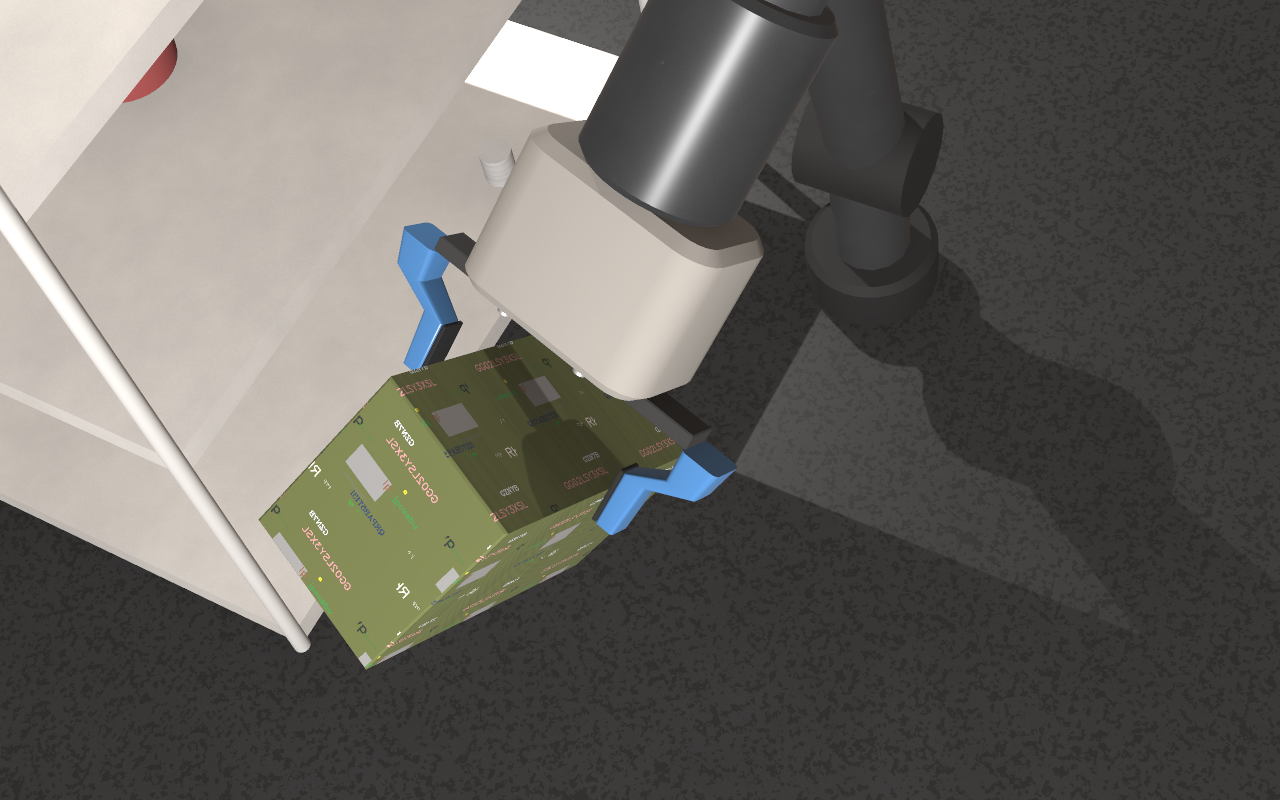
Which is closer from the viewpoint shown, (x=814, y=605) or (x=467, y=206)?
(x=814, y=605)

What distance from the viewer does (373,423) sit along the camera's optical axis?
607mm

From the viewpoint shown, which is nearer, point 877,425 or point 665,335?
point 665,335

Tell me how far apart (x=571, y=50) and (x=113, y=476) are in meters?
0.36

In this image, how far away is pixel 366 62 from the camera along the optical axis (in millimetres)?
904

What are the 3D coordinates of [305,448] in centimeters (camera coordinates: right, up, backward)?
(-17.8, -2.6, -100.9)

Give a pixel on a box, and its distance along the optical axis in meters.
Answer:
(457, 493), 0.596 meters

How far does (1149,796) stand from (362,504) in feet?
1.44

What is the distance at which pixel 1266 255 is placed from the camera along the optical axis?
39.83 inches

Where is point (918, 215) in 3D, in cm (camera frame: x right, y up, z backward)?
(14.8, 9.8, -101.1)

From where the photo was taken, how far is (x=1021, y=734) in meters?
0.89

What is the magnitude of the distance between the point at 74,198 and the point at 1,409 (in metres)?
0.21

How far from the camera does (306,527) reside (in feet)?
2.07

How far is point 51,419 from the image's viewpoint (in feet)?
3.41

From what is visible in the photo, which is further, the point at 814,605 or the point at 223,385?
the point at 814,605

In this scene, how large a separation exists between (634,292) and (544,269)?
3.4 centimetres

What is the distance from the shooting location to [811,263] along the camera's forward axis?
1007 millimetres

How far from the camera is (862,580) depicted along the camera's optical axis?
0.94 metres
